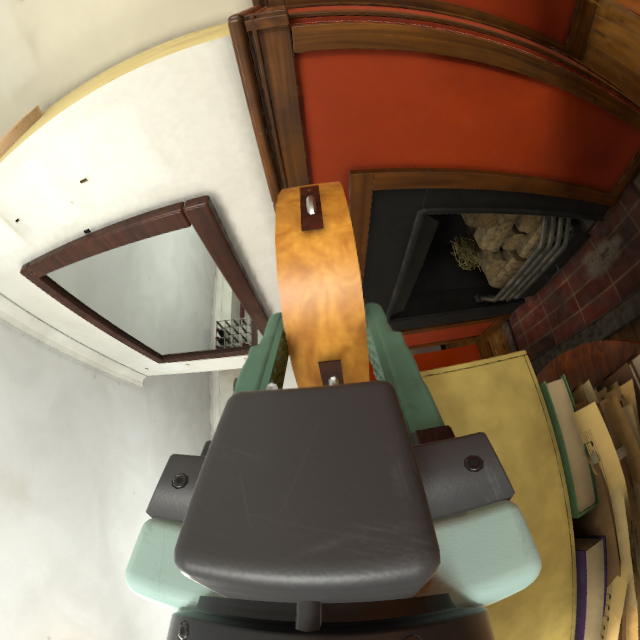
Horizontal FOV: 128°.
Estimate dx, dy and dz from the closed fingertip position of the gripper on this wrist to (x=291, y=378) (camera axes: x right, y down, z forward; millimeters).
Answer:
(-255, 515, 2303)

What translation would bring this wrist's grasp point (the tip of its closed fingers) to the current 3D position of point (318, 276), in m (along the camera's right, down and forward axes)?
(-0.004, -0.022, -0.026)

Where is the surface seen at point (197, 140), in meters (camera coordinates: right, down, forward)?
(-0.229, -0.336, 0.427)

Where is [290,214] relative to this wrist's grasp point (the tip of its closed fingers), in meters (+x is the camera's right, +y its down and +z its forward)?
(-0.021, -0.061, -0.013)

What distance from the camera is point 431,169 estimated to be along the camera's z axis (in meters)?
0.528

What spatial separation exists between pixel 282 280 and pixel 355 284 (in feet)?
0.122

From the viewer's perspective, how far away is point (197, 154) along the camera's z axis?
1.493 ft

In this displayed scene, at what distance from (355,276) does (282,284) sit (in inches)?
1.47

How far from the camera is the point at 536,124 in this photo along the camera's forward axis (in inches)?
15.37

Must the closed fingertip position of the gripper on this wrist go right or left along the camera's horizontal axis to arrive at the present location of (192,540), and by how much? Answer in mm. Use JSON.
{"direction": "left", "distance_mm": 19}

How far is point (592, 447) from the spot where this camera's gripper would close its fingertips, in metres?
0.294

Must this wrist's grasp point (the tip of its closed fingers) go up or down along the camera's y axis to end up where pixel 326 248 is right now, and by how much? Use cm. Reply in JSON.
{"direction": "up", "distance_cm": 3.7}

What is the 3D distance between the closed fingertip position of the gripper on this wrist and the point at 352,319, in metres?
0.028

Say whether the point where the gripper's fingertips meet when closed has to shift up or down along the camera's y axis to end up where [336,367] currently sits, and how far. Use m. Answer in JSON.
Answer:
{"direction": "down", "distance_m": 0.025}

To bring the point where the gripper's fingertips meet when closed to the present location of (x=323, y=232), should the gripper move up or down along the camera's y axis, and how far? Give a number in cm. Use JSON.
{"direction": "up", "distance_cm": 4.7}

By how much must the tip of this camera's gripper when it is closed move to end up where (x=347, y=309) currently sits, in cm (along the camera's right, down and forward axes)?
(1.0, -0.6, -2.5)

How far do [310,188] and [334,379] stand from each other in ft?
0.383

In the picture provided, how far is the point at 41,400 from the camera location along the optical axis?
0.861 meters

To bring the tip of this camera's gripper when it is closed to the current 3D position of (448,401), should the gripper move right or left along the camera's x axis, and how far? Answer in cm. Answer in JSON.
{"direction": "right", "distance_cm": 11.4}

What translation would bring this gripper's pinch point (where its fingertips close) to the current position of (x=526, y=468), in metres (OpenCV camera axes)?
(0.186, 0.136, 0.021)
